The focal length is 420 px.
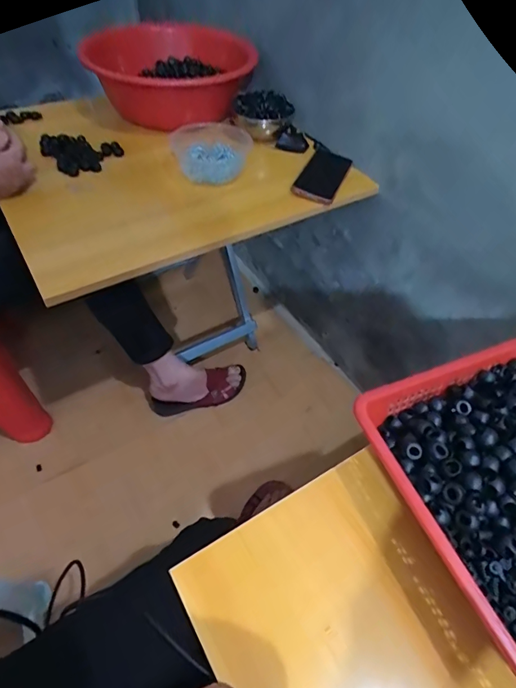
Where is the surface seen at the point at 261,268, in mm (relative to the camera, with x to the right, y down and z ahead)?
(10, -234, 1306)

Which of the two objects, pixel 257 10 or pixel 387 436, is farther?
pixel 257 10

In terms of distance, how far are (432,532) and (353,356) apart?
2.526 feet

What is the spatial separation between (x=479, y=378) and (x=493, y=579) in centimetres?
18.7

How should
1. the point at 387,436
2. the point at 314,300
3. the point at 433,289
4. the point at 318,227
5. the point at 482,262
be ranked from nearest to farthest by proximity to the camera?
the point at 387,436
the point at 482,262
the point at 433,289
the point at 318,227
the point at 314,300

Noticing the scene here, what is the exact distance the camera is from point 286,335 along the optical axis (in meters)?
1.21

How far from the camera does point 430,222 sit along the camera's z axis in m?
0.75

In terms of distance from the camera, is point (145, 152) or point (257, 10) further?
point (257, 10)

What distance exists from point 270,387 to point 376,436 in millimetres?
767

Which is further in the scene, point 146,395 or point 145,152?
point 146,395

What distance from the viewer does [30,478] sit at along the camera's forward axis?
0.88 meters

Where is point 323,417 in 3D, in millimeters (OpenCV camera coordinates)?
(170, 192, 1096)

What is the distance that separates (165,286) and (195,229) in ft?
1.80

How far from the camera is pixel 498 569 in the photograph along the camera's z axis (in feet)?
1.06

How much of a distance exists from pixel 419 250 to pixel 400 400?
1.502 ft

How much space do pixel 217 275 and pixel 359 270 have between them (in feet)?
1.53

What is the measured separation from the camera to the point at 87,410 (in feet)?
3.20

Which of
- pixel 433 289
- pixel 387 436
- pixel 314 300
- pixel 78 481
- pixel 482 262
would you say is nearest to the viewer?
pixel 387 436

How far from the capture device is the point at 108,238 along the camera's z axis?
61.4cm

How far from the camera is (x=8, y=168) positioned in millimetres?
621

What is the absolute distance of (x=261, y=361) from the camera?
116.2 centimetres

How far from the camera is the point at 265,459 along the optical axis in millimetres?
1020

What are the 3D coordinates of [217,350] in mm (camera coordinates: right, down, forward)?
(-109, 17, 1125)
